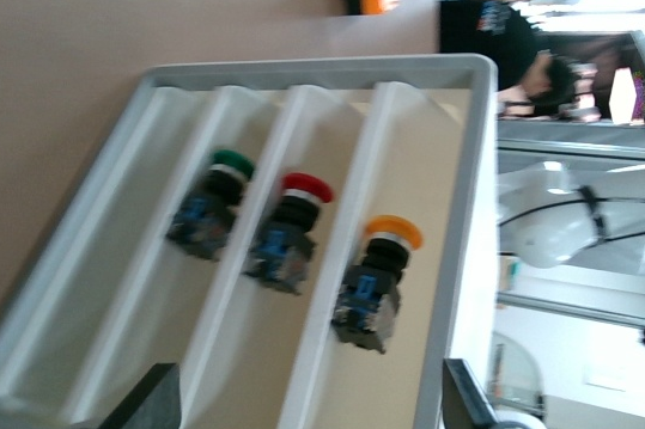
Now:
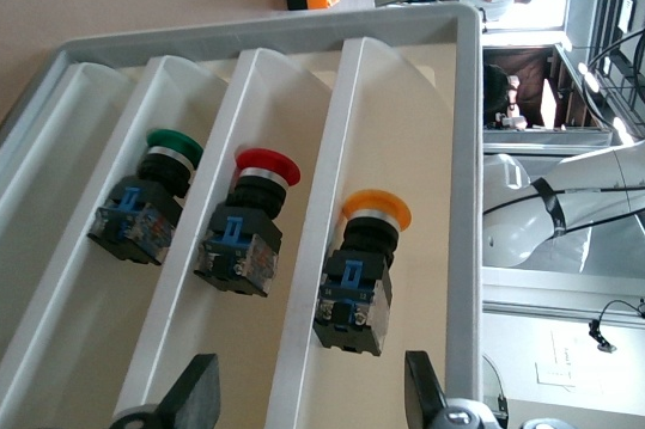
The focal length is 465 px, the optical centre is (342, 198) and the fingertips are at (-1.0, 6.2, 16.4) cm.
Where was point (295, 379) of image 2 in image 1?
[310, 368]
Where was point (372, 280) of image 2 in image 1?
[380, 294]
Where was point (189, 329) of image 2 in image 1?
[238, 316]
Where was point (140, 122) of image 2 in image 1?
[207, 142]
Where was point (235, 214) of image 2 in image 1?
[277, 228]
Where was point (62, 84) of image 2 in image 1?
[148, 104]
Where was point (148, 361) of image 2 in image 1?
[202, 342]
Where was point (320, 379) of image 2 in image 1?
[336, 367]
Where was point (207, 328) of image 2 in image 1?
[251, 316]
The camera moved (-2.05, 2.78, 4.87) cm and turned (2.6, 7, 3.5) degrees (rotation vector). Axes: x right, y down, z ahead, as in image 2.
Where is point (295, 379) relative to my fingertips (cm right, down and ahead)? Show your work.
In image 1: (310, 368)
Lens distortion: small
Corrected for the turn = (310, 368) rotated by (-2.6, -7, -3.5) degrees = (263, 399)
Disparity in x = 263 - 295 = -32 px
Pixels from centre = 263 - 342 = -79 px
Depth = (focal length * move right - pixels from centre * move ahead) / disparity = (465 * (-2.05) - (-79) * 4.87) / (-32) = (-953.25 - (-384.73)) / (-32) = -568.52 / (-32) = 17.8 cm
Right of the camera = (x - centre x) * depth / focal length = (295 - 342) * 17.8 / 465 = -1.8 cm
Down from the camera = (y - centre y) * depth / focal length = (379 - 198) * 17.8 / 465 = 6.9 cm
Offset = (right, down, depth) - fingertips = (-1.8, 6.9, 17.8) - (-1.0, 6.2, 16.4) = (-0.8, 0.7, 1.4) cm
Would the fingertips close on that exact spot? maybe
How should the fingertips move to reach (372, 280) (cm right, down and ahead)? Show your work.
In image 1: (380, 294)
Lens distortion: small
Corrected for the turn = (380, 294) rotated by (-2.6, -7, -3.5) degrees = (330, 315)
Disparity in x = 330 - 372 = -42 px
Pixels from centre = 330 - 342 = -12 px
Depth = (focal length * move right - pixels from centre * move ahead) / disparity = (465 * (-2.05) - (-12) * 4.87) / (-42) = (-953.25 - (-58.44)) / (-42) = -894.81 / (-42) = 21.3 cm
Right of the camera = (x - centre x) * depth / focal length = (372 - 342) * 21.3 / 465 = 1.4 cm
Down from the camera = (y - centre y) * depth / focal length = (280 - 198) * 21.3 / 465 = 3.8 cm
Offset = (right, down, depth) - fingertips = (1.4, 3.8, 21.3) - (-1.0, 6.2, 16.4) = (2.4, -2.4, 4.9) cm
Would the fingertips close on that exact spot? no
